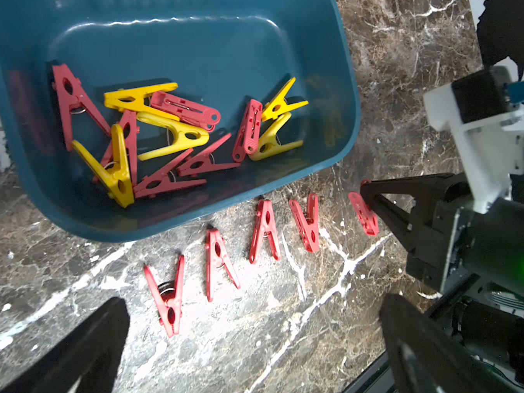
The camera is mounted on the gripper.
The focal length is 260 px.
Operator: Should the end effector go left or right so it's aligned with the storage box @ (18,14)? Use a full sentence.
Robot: With the gripper as reference, the storage box @ (18,14) sits to the left.
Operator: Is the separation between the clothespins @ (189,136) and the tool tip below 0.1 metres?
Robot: no
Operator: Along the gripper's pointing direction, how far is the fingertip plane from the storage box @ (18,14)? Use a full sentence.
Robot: Moving straight along its axis, the tool tip reaches the level of the storage box @ (18,14) after 10.7 centimetres.
